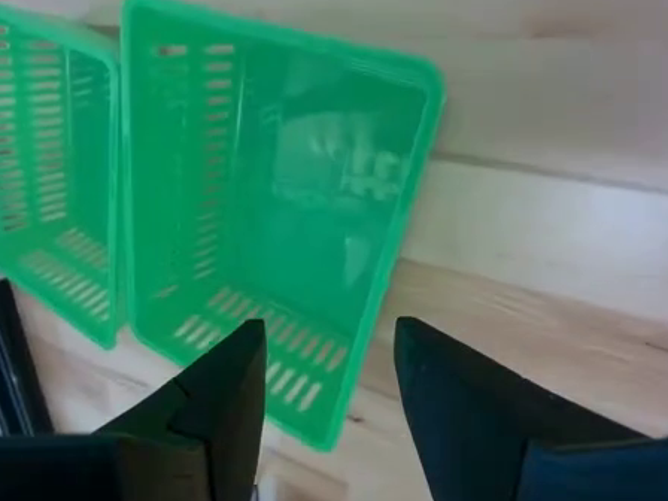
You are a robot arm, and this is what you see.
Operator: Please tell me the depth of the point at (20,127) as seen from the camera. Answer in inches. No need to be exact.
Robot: 10 inches, roughly.
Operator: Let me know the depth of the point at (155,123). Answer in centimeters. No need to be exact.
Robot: 18 centimeters, roughly.
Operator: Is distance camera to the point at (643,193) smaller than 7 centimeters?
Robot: nope
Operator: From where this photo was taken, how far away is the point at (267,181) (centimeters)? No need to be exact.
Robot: I'd say 23 centimeters.
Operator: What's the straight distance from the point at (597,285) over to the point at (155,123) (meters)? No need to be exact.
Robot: Straight line: 0.17 meters.
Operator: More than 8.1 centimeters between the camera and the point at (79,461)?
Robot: nope
